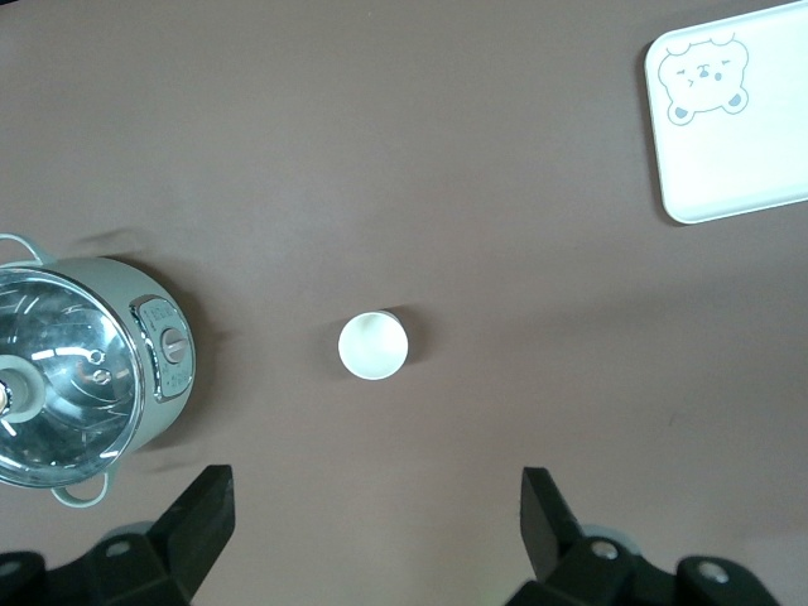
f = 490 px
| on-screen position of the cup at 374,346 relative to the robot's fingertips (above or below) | above |
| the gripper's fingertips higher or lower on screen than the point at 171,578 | higher |
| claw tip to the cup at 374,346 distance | 38.3 cm |
